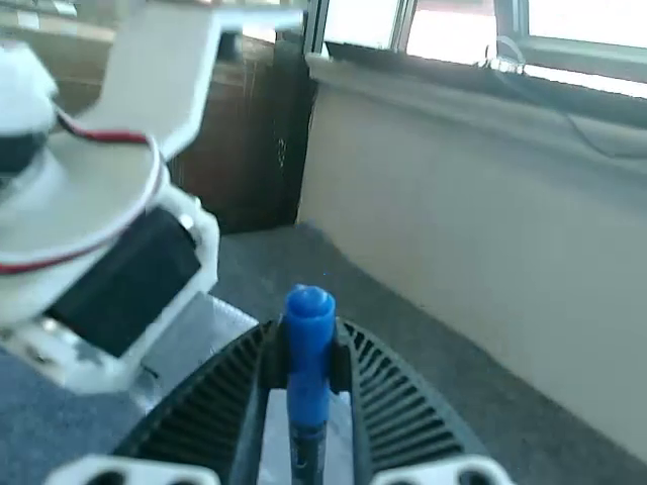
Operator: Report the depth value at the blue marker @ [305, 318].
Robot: Looks like 11.6 cm.
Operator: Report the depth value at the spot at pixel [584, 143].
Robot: Looks like 36.2 cm.
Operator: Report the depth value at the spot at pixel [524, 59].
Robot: Looks like 84.3 cm.
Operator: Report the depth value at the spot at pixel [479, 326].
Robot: Looks like 51.5 cm.
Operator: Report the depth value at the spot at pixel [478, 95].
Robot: Looks like 43.1 cm.
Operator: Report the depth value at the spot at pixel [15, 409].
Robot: Looks like 34.3 cm.
